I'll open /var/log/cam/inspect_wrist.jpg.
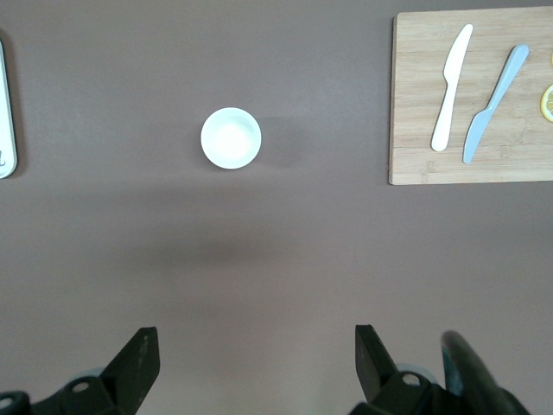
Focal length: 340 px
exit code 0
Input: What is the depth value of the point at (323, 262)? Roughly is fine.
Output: 54 centimeters
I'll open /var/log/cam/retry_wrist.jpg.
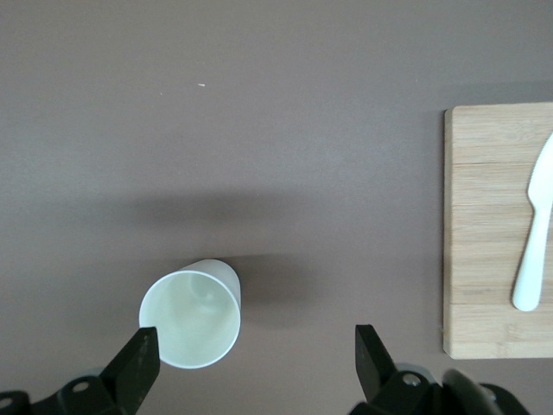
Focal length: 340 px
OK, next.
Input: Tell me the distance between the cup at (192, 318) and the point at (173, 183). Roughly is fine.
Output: 13 centimeters
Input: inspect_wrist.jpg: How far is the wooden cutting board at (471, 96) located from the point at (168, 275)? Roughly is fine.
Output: 53 centimeters
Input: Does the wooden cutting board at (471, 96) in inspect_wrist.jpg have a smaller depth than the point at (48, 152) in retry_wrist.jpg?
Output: No
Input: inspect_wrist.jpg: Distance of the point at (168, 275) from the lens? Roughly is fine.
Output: 54 centimeters
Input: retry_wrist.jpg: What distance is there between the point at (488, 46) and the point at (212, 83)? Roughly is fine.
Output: 26 centimeters
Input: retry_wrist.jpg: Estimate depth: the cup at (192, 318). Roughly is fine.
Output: 30 centimeters
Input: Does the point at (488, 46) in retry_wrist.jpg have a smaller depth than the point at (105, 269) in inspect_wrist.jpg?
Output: Yes
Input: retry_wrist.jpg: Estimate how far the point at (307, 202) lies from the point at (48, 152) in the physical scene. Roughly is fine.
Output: 25 centimeters
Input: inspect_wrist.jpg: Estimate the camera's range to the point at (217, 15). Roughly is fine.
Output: 47 centimeters
